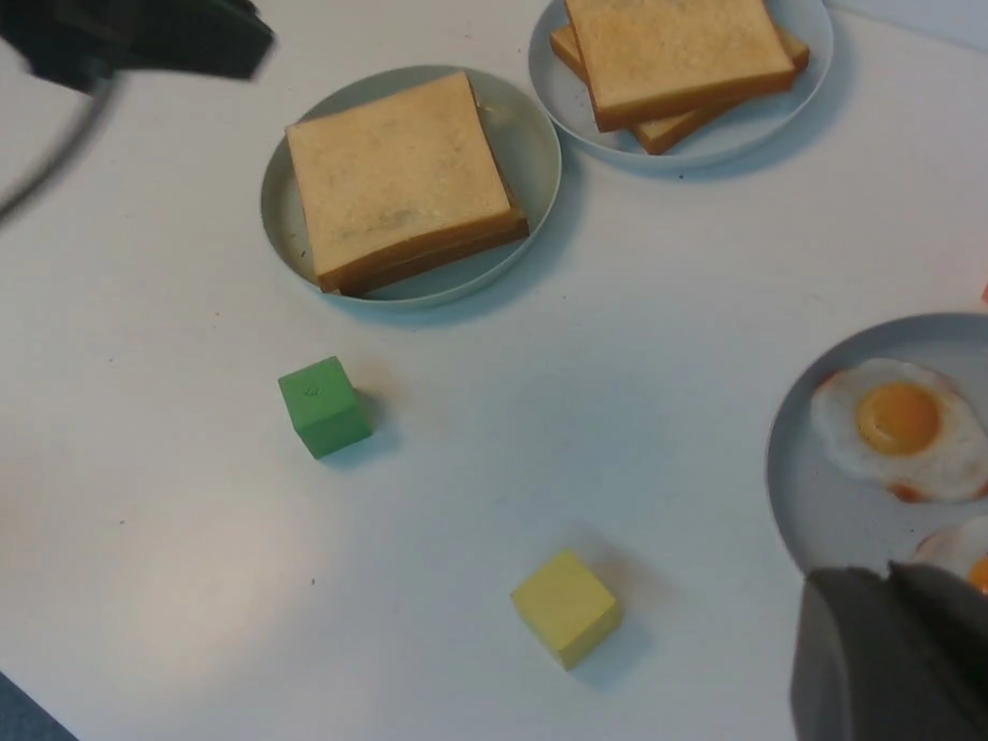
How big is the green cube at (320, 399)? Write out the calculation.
Physical span ≈ 4.7 cm
Edge pixels: (306, 367), (341, 447)
Span in pixels = √((341 − 306)² + (447 − 367)²) = 87 px
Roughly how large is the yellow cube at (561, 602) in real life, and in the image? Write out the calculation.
Physical span ≈ 4.3 cm
Edge pixels: (535, 573), (598, 643)
Span in pixels = √((598 − 535)² + (643 − 573)²) = 94 px
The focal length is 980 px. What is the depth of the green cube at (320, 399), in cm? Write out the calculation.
Depth = focal length × physical span ÷ span in pixels = 980 × 4.7 ÷ 87 = 52.9 cm
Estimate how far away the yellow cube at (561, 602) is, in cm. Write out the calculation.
Depth = focal length × physical span ÷ span in pixels = 980 × 4.3 ÷ 94 = 44.8 cm
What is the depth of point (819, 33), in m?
0.607
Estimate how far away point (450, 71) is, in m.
0.644
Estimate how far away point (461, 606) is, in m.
0.480
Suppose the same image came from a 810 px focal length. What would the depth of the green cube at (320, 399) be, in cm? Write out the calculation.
Depth = focal length × physical span ÷ span in pixels = 810 × 4.7 ÷ 87 = 43.8 cm
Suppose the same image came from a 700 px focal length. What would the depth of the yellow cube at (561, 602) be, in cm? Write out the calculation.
Depth = focal length × physical span ÷ span in pixels = 700 × 4.3 ÷ 94 = 32.0 cm
